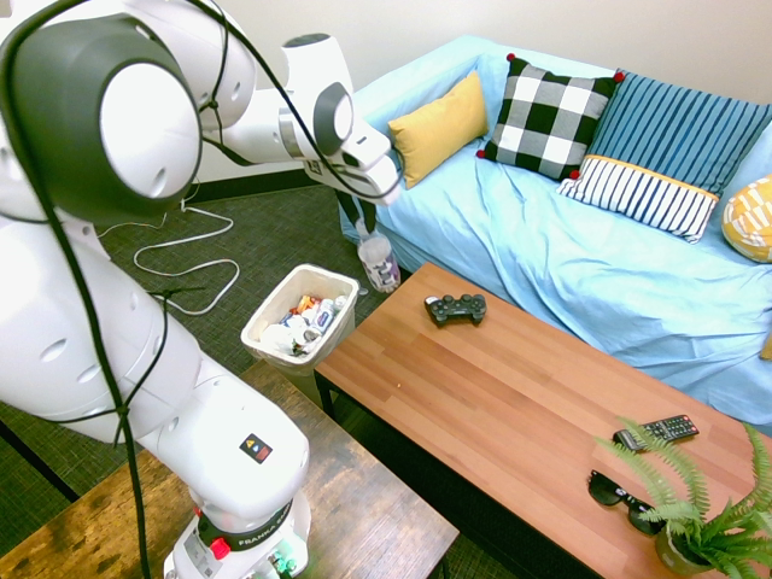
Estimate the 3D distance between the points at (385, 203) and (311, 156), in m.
0.168
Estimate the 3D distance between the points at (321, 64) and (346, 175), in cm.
19.7
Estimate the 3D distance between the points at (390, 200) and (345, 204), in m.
0.138
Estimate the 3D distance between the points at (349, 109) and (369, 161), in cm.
9.0
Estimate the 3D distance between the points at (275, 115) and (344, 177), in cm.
20.4
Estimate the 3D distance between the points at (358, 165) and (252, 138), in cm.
16.4
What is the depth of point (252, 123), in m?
0.610
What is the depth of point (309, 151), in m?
0.617
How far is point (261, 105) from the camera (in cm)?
60.8
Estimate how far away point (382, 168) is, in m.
0.723
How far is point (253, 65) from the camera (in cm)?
39.7
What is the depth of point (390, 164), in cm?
73.0
